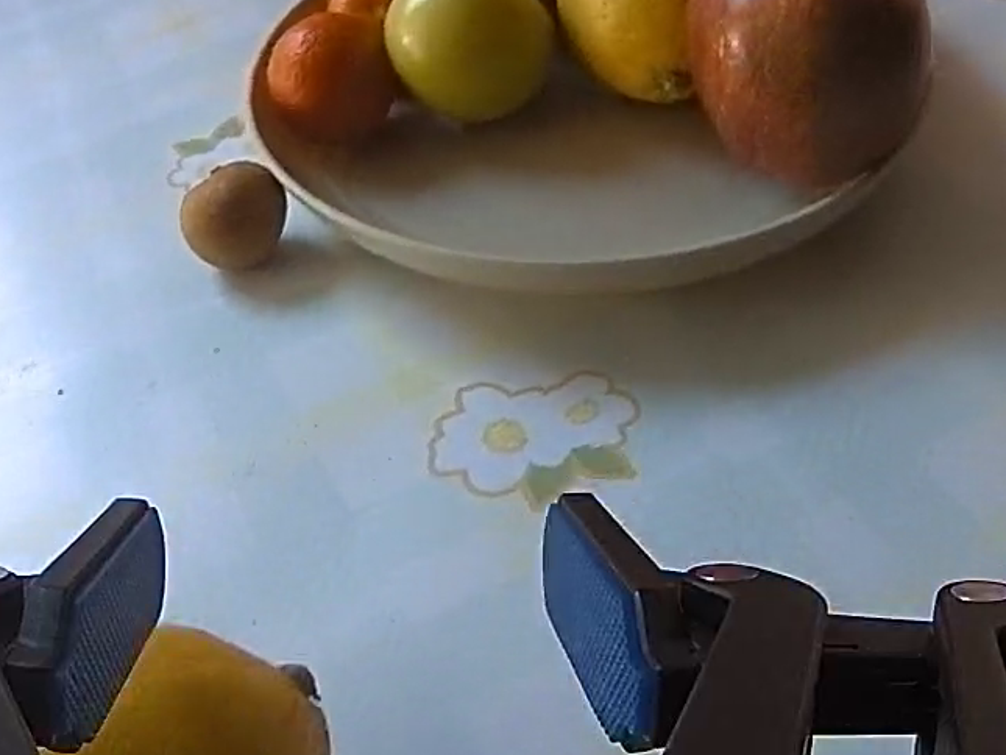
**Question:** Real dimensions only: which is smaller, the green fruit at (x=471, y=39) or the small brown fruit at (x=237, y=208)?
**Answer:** small brown fruit

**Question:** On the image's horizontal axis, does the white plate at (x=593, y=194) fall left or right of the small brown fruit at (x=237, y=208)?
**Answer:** right

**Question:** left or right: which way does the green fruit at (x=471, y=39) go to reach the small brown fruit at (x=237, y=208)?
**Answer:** left

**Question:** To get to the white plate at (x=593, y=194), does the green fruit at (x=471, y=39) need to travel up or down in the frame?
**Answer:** down

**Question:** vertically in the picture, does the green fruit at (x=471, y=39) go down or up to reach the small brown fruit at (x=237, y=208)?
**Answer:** down

